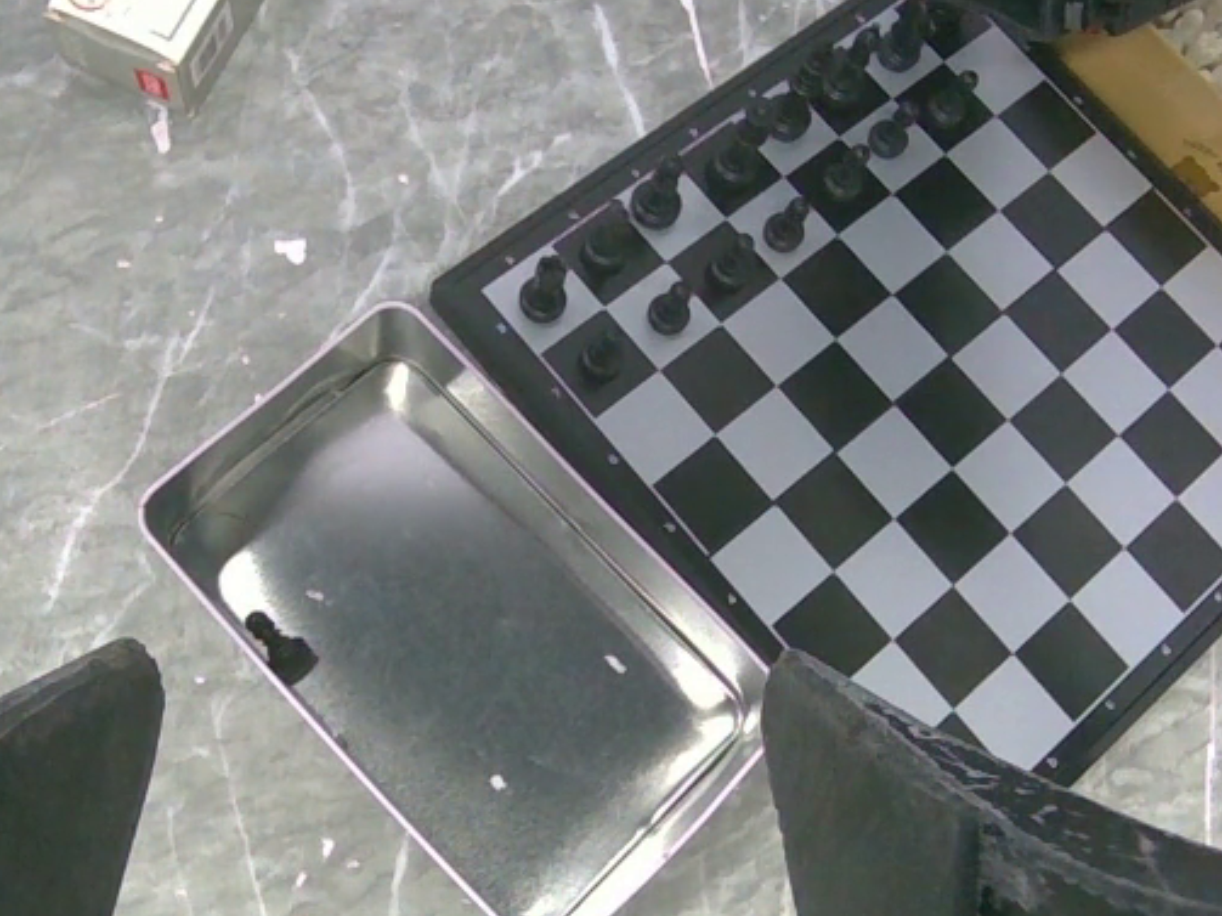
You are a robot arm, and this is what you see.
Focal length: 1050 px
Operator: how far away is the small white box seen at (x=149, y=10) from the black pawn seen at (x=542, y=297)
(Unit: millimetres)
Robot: 180
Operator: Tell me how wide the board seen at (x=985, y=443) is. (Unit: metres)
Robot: 0.282
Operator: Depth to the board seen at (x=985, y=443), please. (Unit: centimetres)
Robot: 39.3
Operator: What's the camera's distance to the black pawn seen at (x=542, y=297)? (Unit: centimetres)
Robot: 38.4
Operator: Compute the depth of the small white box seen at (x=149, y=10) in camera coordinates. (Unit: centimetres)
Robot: 38.5
